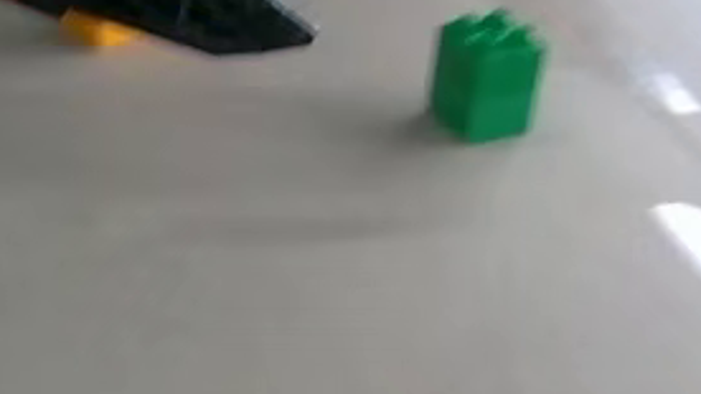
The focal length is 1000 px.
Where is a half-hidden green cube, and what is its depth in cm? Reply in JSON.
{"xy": [488, 64], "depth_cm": 35.3}
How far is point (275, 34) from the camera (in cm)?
30.7
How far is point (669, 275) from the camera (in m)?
0.321
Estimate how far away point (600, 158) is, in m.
0.371
